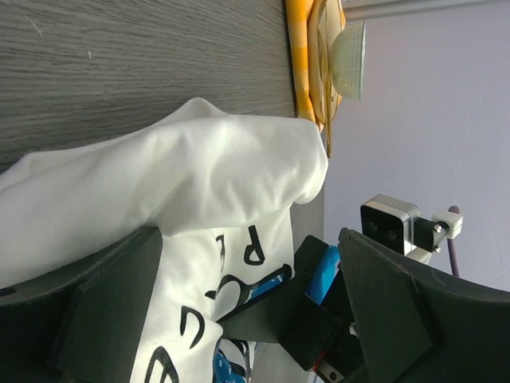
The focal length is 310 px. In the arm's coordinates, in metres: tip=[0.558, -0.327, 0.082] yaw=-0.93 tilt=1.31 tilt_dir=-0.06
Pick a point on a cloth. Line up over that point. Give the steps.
Cloth: pixel (215, 177)
Going straight down, the gripper lands at: (226, 230)
Gap right in the image ≈ -0.009 m
Gap up in the image ≈ 0.025 m
Image right, in the arm's axes = (cos(yaw), sin(yaw)) = (cos(-0.93), sin(-0.93)) = (0.598, -0.802)
Image up, in the arm's axes = (-sin(yaw), cos(yaw)) = (0.802, 0.598)
Move = gap right × image right + gap up × image up = -0.009 × (0.598, -0.802) + 0.025 × (0.802, 0.598) = (0.015, 0.022) m
Goal = tip + move = (0.558, -0.327) + (0.015, 0.022) = (0.573, -0.305) m
Distance to move = √(0.015² + 0.022²) = 0.027 m
Lined up already (within 0.02 m)? 0.027 ≥ 0.02, so no
